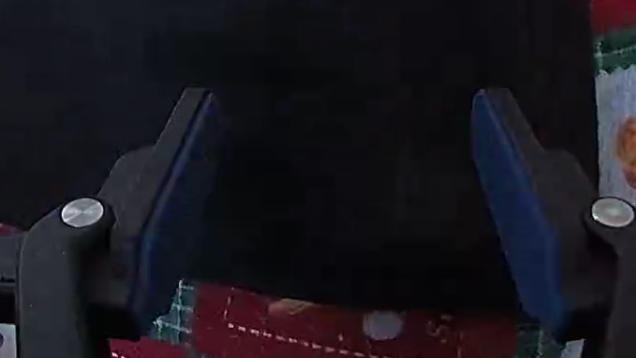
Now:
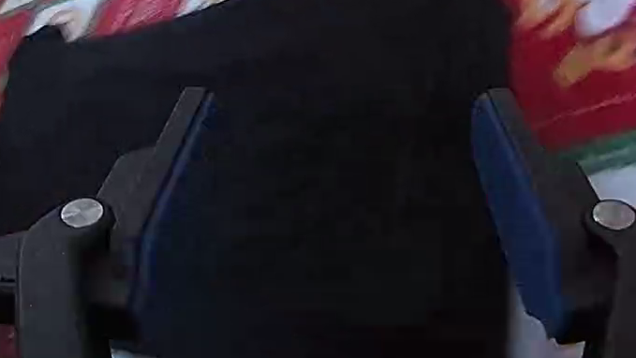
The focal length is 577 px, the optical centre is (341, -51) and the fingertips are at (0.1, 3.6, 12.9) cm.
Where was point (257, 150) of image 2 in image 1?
[265, 11]
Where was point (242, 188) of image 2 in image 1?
[245, 68]
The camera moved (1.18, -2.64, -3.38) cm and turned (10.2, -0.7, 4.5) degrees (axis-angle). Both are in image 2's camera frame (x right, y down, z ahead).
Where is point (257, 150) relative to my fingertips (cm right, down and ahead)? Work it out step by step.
Same point in image 1: (265, 11)
Lens distortion: too large to triangulate
Depth ≈ 21.2 cm
Right of the camera ≈ -3.3 cm
Down from the camera ≈ 7.7 cm
Offset = (right, down, depth) - fingertips = (-3.3, 7.7, 21.2) - (0.1, 3.6, 12.9) = (-3.4, 4.1, 8.3) cm
If I closed now, would that point be between the fingertips? no
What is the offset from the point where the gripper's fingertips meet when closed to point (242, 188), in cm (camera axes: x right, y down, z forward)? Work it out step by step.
Same point in image 1: (245, 68)
Lens distortion: too large to triangulate
Depth ≈ 20.1 cm
Right of the camera ≈ -3.7 cm
Down from the camera ≈ 8.9 cm
Offset = (right, down, depth) - fingertips = (-3.7, 8.9, 20.1) - (0.1, 3.6, 12.9) = (-3.8, 5.3, 7.2) cm
If I closed now, would that point be between the fingertips? no
